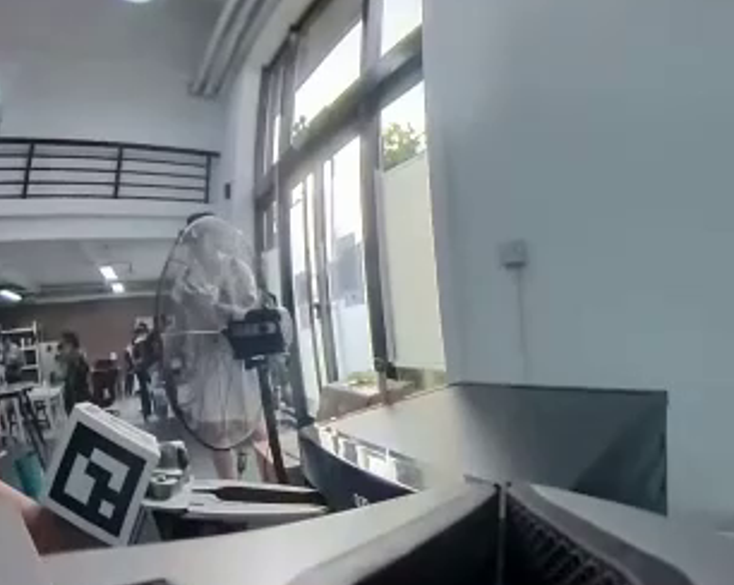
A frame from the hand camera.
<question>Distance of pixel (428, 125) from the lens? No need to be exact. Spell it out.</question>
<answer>one hundred forty-six centimetres</answer>
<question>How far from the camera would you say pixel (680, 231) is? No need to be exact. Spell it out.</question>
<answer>sixty-six centimetres</answer>
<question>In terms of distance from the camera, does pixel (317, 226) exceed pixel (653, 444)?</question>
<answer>yes</answer>
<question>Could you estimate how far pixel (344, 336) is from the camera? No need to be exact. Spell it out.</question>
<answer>two hundred eighty-four centimetres</answer>
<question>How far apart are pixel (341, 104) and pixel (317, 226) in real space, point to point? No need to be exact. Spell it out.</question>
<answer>ninety-seven centimetres</answer>
